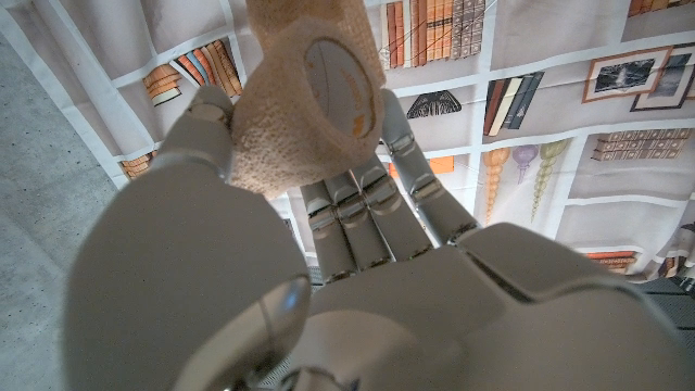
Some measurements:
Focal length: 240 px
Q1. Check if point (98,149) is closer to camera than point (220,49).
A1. no

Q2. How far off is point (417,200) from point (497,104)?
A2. 20.2 inches

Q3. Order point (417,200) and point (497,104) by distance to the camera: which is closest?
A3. point (417,200)

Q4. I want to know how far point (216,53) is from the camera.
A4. 21.0 inches

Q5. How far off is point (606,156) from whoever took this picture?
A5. 20.6 inches

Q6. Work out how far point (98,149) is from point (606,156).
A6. 51.0 inches

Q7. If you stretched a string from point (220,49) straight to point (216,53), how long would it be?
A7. 0.6 inches

